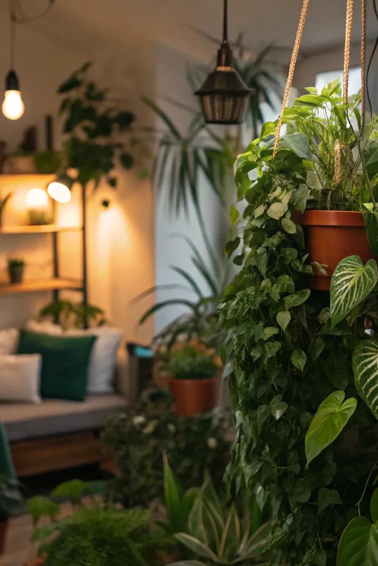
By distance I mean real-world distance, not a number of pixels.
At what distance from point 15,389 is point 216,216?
1.56m

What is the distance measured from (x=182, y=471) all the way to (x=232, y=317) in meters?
1.72

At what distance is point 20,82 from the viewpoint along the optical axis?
18.3 ft

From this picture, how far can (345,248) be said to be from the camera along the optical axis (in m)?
1.87

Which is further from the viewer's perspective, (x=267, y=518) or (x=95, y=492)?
(x=95, y=492)

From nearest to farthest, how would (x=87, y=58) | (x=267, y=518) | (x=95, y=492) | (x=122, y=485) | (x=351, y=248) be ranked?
1. (x=351, y=248)
2. (x=267, y=518)
3. (x=122, y=485)
4. (x=95, y=492)
5. (x=87, y=58)

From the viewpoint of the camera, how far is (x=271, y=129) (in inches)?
80.1

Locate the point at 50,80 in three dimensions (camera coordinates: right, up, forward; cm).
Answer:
(-94, 138, 571)

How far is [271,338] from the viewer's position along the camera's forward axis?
1.90 m

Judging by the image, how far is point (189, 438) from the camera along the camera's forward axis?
11.9 ft

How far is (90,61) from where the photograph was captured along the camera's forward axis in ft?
17.6

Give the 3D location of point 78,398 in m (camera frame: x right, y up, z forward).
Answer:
(-0.66, -0.69, 5.11)

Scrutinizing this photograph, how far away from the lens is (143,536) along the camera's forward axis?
2.95 meters

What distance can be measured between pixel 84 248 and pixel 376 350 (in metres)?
3.91

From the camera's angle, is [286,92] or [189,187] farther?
[189,187]

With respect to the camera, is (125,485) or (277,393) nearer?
(277,393)

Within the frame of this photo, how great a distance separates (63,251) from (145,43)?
1.67 m

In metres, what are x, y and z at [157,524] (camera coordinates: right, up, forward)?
(-0.11, -0.86, 3.06)

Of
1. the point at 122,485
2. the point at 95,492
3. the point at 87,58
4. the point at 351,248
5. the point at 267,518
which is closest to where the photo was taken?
the point at 351,248

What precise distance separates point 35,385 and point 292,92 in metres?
2.33

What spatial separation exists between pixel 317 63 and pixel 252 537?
220 centimetres

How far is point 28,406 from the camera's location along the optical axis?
5.00 metres

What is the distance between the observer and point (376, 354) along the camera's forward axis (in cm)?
171
